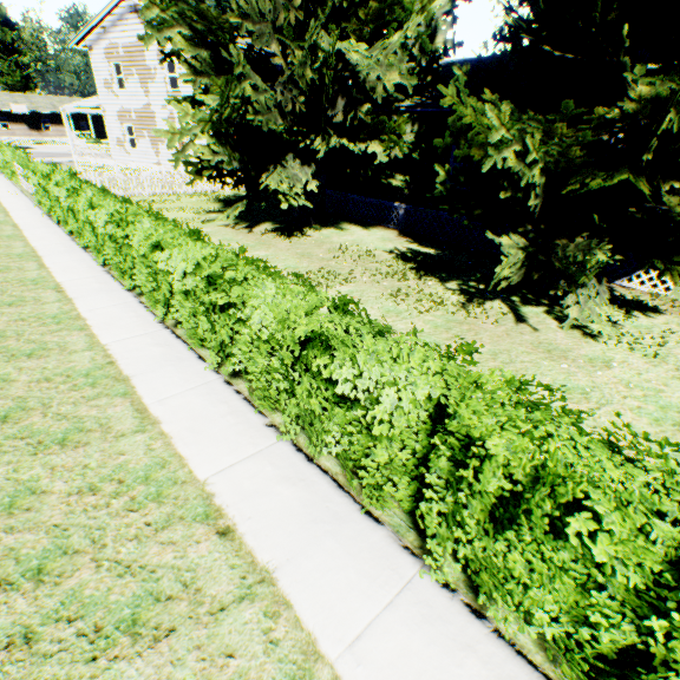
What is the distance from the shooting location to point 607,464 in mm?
2596

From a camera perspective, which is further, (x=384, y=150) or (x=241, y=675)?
(x=384, y=150)

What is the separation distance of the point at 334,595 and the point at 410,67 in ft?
49.4

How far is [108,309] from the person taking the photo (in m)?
8.02

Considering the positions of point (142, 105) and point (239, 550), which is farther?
point (142, 105)

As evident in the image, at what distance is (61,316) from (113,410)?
3.78 m

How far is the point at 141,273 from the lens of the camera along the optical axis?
7.90 meters

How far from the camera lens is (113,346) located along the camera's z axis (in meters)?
6.70

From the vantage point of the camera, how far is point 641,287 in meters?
11.1

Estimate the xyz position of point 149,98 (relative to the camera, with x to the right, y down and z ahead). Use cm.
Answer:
(-1260, -1587, 2541)

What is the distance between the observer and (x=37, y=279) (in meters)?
9.37

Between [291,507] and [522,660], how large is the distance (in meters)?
2.33

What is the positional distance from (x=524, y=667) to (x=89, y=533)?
396cm

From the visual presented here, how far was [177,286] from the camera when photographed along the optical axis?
601 centimetres

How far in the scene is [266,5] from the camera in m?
11.2

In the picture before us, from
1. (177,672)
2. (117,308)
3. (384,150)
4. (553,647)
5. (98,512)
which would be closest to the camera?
(177,672)

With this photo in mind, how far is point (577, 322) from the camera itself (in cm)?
885

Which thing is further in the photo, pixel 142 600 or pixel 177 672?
pixel 142 600

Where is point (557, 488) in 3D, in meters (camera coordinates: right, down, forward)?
(1.35, 0.92, 2.32)

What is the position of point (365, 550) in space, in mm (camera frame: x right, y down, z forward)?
(242, 2032, 3559)

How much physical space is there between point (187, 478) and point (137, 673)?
1.80 metres

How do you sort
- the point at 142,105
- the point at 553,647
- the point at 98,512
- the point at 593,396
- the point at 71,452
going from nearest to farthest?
the point at 553,647, the point at 98,512, the point at 71,452, the point at 593,396, the point at 142,105

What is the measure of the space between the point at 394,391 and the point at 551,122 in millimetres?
9119
